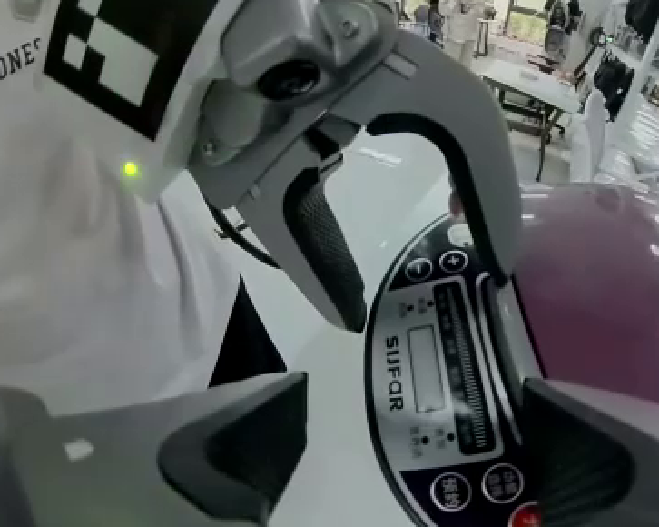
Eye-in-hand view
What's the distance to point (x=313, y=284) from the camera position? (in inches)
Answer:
5.8
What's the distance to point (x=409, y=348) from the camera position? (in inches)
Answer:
4.9
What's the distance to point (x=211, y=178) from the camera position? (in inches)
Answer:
5.4
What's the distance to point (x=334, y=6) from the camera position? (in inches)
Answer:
3.1
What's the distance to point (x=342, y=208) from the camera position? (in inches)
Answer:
65.6
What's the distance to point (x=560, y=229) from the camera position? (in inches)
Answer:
4.5
